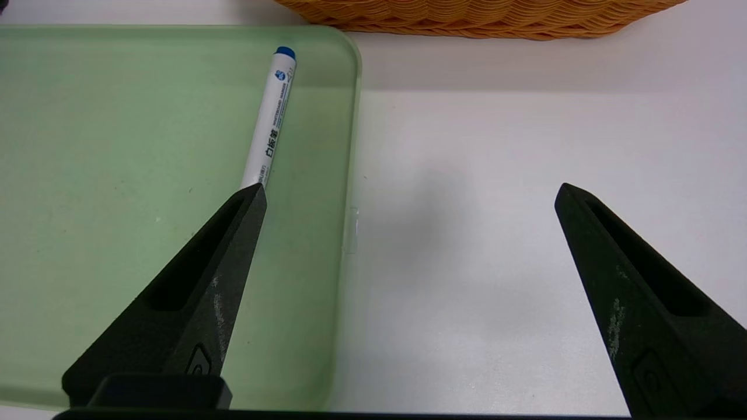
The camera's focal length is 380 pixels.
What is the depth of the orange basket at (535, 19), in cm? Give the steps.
Physical size ≈ 21.8 cm
Opposite edges: (307, 20), (636, 20)
Size in pixels = 636 - 307 = 329 px
Depth = focal length × physical size / size in pixels = 380 × 21.8 / 329 = 25.2 cm
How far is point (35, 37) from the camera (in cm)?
31.3
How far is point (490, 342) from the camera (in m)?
0.232
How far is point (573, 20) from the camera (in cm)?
24.0
